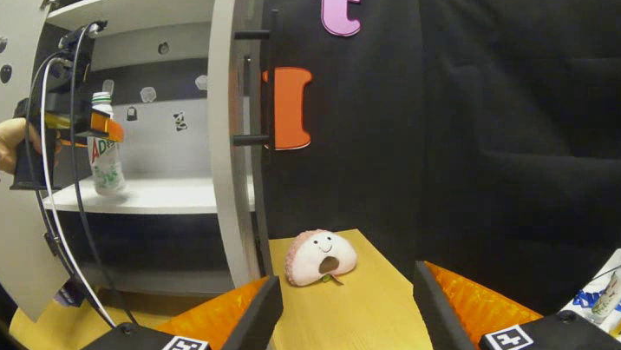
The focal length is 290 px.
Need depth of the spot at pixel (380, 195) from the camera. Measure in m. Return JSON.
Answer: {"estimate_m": 1.152}
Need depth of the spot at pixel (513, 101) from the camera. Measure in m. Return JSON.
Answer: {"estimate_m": 0.704}
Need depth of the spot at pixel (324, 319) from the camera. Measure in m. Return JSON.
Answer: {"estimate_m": 0.665}
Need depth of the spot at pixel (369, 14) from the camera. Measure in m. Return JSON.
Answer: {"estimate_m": 0.938}
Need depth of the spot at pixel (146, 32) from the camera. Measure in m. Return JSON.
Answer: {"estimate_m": 0.601}
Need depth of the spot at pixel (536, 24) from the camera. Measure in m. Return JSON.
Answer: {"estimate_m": 0.524}
